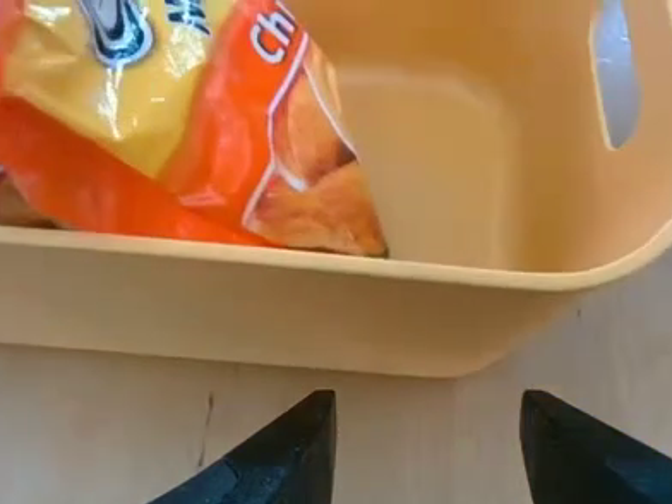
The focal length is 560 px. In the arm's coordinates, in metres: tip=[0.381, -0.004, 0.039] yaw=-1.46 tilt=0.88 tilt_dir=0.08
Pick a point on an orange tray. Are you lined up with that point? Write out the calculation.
Orange tray: at (338, 309)
Where the gripper would land if lowered straight down: (407, 469)
Error right in the picture ≈ -0.017 m
Error up in the picture ≈ 0.011 m
Picture right, in the arm's axes = (cos(yaw), sin(yaw)) = (cos(-1.46), sin(-1.46)) = (0.111, -0.994)
Picture up, in the arm's axes = (-sin(yaw), cos(yaw)) = (0.994, 0.111)
Move = error right × picture right + error up × picture up = -0.017 × (0.111, -0.994) + 0.011 × (0.994, 0.111) = (0.009, 0.018) m
Target = tip + move = (0.381, -0.004) + (0.009, 0.018) = (0.390, 0.014) m
Distance to move = √(0.009² + 0.018²) = 0.02012 m
Lined up (within 0.02 m)? 0.02012 ≥ 0.02, so no
